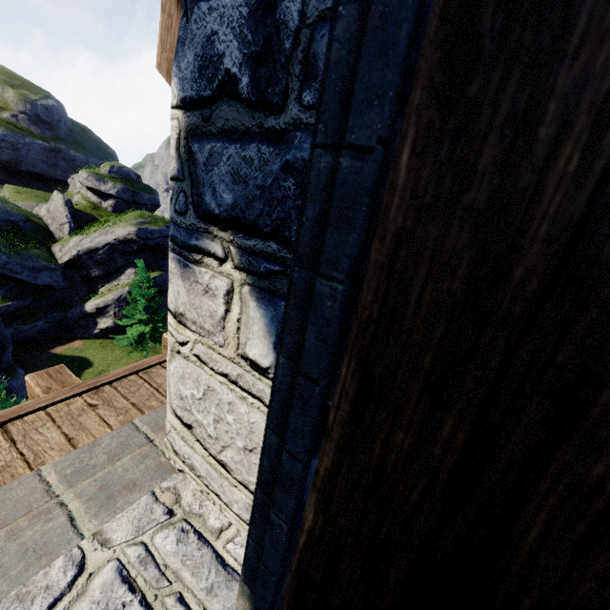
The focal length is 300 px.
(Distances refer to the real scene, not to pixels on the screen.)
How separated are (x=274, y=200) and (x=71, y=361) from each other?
37.2 m

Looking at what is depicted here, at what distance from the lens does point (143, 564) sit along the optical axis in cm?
144

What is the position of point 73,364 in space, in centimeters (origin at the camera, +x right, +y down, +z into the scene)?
(-2249, 580, 2967)

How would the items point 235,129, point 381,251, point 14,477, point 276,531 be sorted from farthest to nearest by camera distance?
point 14,477 > point 235,129 > point 276,531 > point 381,251

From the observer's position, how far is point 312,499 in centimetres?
44

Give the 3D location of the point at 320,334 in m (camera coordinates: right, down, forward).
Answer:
(0.03, 0.05, 0.50)

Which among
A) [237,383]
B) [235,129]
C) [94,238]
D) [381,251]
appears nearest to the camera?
[381,251]

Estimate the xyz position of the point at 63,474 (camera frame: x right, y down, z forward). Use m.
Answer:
(-1.39, 0.98, 1.76)

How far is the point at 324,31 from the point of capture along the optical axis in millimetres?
849

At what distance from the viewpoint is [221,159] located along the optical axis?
45.5 inches

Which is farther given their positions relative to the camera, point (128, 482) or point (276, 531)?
point (128, 482)

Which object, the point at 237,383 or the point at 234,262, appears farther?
the point at 237,383

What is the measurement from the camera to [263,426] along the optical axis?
52.9 inches

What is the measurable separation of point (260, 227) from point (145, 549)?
166 centimetres

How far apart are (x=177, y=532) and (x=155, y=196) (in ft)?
153

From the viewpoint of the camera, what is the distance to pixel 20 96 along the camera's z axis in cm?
4534

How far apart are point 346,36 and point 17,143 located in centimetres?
6272

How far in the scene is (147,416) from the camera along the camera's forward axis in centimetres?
226

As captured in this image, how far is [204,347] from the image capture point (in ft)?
4.80

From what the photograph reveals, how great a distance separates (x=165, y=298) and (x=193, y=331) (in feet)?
120

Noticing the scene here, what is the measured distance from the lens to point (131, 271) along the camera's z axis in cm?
3166

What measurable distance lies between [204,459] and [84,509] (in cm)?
66

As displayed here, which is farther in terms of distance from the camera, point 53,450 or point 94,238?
point 94,238
